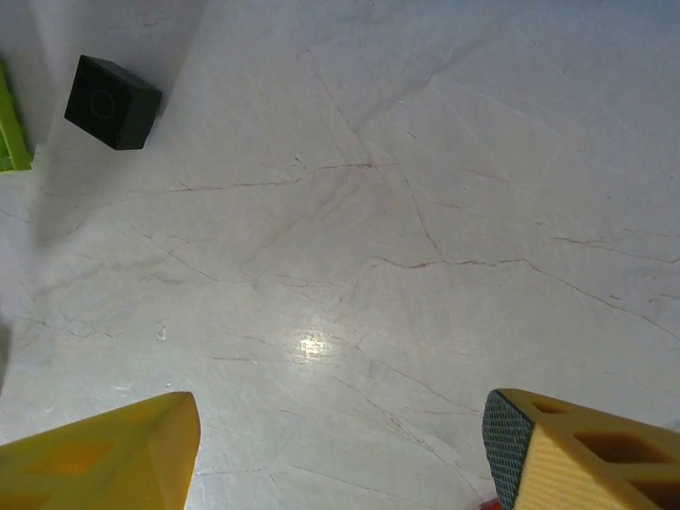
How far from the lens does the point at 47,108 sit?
0.226 meters

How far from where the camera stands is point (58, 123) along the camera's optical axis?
0.227 meters

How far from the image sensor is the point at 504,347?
20.4 cm

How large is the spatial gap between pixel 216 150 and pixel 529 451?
18.8cm

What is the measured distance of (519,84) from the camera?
171 millimetres

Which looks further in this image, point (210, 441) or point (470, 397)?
point (210, 441)

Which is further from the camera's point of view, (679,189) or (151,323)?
(151,323)

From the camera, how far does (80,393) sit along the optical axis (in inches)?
11.10

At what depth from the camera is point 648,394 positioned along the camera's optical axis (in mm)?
194

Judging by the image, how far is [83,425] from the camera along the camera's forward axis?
0.242 ft

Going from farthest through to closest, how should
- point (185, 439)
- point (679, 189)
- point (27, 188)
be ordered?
point (27, 188), point (679, 189), point (185, 439)

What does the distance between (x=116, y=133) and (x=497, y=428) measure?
0.645ft

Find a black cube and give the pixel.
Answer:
(112,101)

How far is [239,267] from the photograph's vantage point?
226 mm

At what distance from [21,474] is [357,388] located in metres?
0.184

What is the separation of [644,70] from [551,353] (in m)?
0.126

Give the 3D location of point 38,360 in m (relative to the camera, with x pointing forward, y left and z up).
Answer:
(0.282, 0.202, -0.071)

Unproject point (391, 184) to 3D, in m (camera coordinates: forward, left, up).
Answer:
(0.195, -0.026, 0.034)
